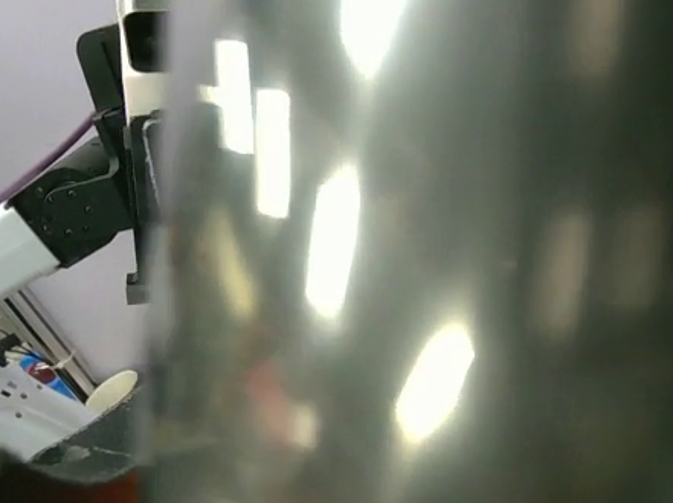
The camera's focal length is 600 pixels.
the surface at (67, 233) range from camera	14.3 in
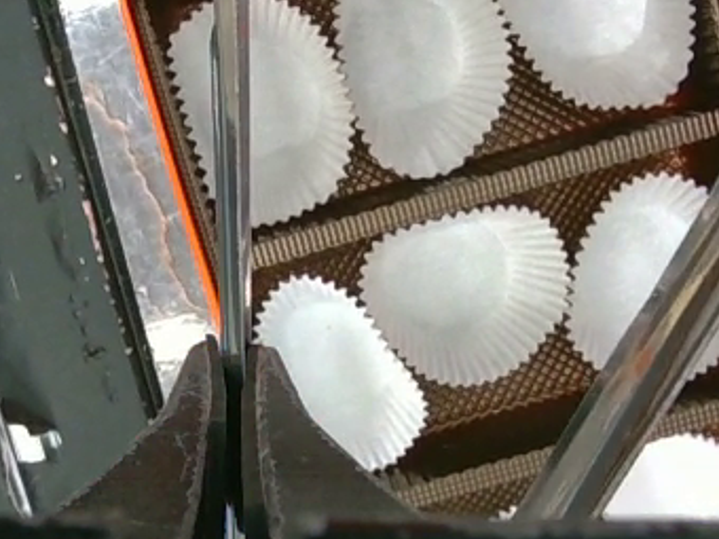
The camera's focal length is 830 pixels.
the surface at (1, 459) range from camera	13.3 in
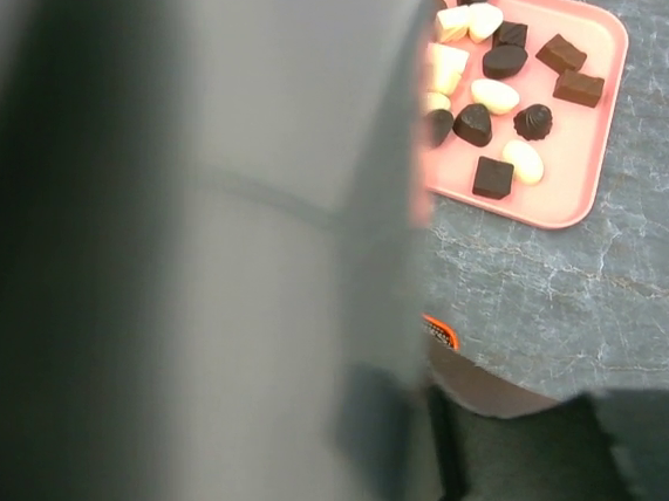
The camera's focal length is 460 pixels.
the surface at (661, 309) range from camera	12.9 in
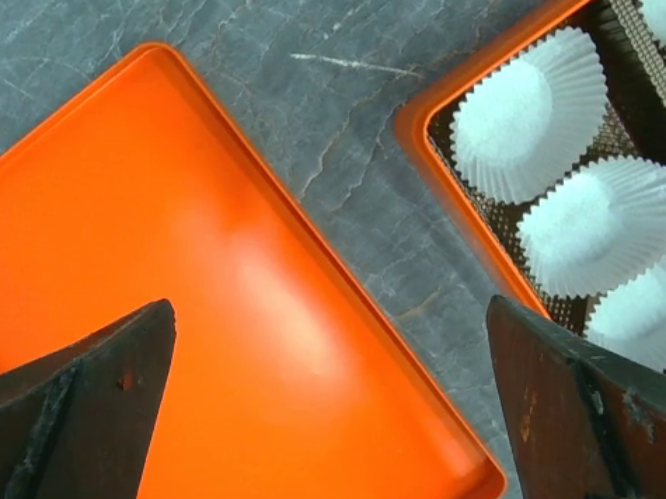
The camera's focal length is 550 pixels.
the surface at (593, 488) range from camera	3.5 in
